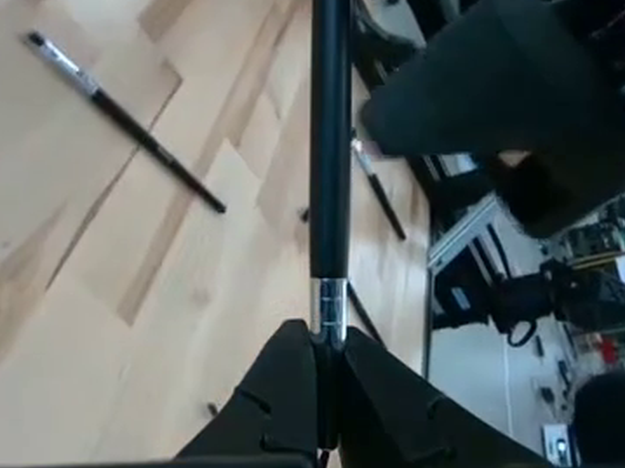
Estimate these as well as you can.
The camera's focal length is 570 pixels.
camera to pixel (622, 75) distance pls That's 5.6 inches.
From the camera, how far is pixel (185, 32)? Close to 13.7 inches.
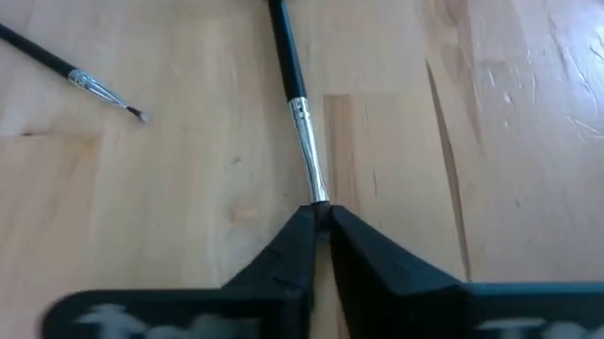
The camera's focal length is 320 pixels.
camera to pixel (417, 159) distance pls That's 4.7 inches.
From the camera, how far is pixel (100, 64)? Close to 5.2 inches.
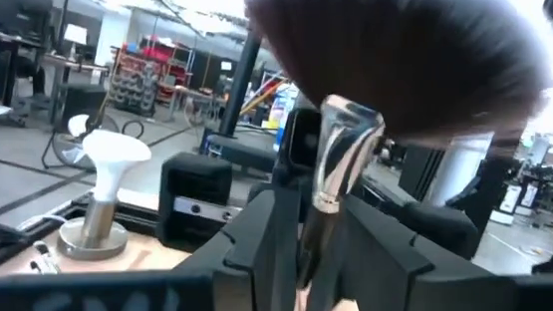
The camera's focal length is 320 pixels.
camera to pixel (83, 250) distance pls That's 18.5 inches.
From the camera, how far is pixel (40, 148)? Close to 120.8 inches.
